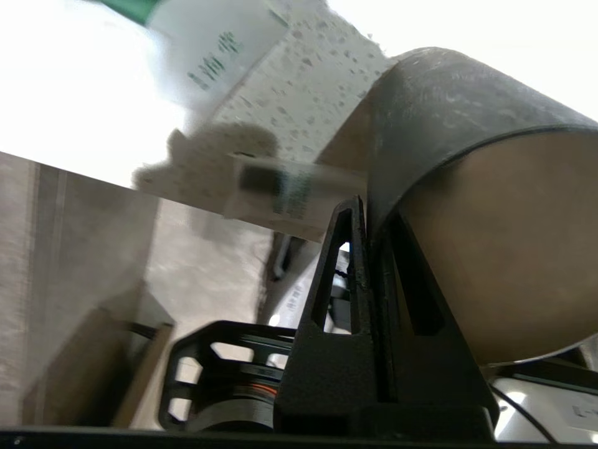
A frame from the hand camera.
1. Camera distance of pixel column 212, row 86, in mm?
176mm, roughly.
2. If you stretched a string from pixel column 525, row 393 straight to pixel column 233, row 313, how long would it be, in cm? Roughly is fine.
Roughly 101cm in a straight line.
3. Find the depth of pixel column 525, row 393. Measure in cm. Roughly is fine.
Looks like 38cm.
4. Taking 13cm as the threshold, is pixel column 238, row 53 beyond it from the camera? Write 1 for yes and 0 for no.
1
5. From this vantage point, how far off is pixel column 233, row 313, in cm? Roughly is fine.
I'd estimate 129cm.
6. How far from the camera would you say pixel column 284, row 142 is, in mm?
Depth: 207mm.
